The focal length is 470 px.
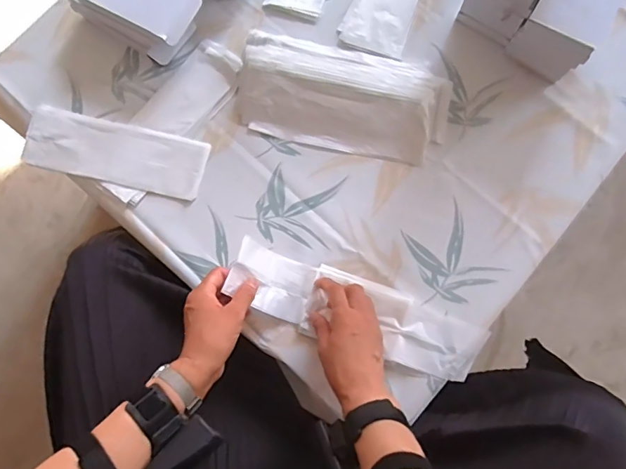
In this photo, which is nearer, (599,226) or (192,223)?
(192,223)

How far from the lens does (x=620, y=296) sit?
1129 millimetres

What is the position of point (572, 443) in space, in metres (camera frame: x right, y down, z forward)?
(0.278, 0.224, 0.507)

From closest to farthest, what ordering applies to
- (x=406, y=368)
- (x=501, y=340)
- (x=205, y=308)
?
(x=205, y=308)
(x=406, y=368)
(x=501, y=340)

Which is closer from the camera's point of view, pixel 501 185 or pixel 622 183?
pixel 501 185

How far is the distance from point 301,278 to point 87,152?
350 mm

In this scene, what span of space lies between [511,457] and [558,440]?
5.3 centimetres

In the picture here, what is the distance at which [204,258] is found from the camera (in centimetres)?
63.3

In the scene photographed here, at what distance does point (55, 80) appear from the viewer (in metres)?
0.712

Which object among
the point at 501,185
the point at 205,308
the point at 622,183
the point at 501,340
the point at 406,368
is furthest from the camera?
the point at 622,183

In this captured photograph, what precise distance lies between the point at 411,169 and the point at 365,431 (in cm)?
35.7

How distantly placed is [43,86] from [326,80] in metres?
0.430

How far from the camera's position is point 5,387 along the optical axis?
3.472 ft

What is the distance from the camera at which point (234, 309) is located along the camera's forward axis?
1.768 feet

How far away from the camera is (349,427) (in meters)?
0.472

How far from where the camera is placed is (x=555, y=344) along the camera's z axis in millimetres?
1117

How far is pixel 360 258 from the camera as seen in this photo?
63.9 centimetres

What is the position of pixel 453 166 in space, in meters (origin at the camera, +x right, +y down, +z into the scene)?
(0.198, -0.095, 0.665)

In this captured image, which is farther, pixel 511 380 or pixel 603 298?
pixel 603 298

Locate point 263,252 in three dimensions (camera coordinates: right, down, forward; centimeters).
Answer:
(-6.5, 2.4, 62.1)

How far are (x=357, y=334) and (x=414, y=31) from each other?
18.27 inches

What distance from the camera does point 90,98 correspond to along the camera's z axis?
0.696 meters

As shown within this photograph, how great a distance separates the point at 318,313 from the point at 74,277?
12.43 inches
